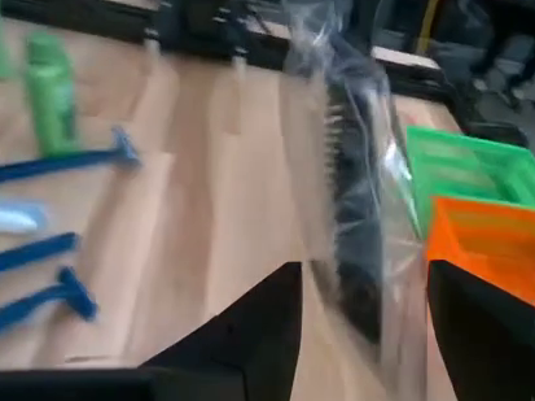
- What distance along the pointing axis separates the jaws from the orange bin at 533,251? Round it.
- 0.26m.
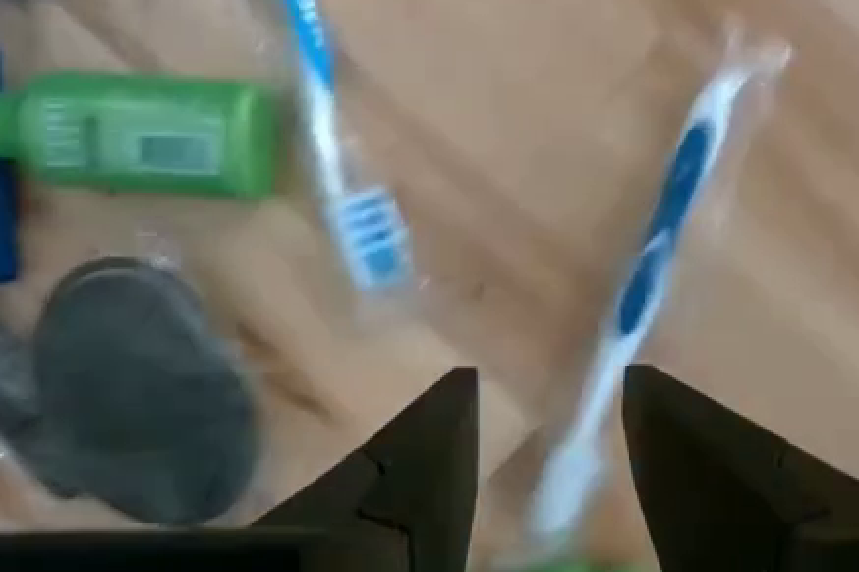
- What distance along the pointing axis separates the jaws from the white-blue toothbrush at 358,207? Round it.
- 0.11m.
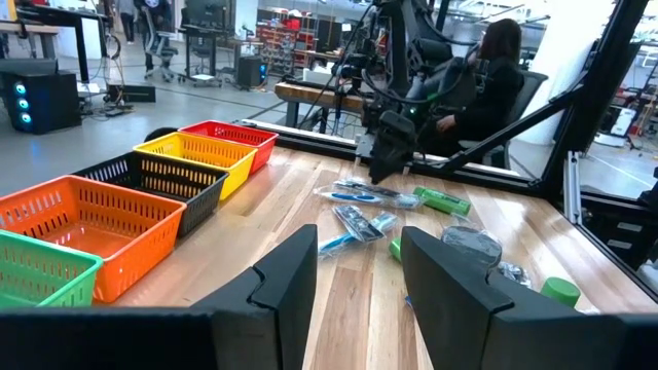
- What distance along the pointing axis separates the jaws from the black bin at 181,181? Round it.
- 0.35m.
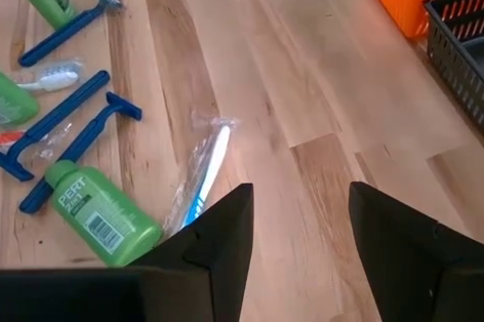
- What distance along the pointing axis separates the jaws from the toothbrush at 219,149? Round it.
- 0.14m.
